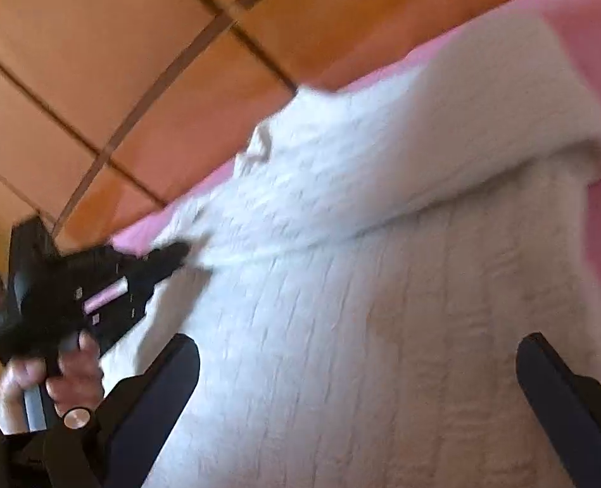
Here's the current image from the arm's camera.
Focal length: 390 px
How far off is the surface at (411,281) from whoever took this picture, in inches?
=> The depth is 7.1 in.
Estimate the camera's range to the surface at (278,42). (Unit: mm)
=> About 451 mm.
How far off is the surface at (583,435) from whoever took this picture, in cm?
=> Roughly 6.4 cm.
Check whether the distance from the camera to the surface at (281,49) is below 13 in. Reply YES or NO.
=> NO
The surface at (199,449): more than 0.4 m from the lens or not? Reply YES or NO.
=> NO
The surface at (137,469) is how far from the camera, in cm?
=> Somewhere near 7.7 cm.
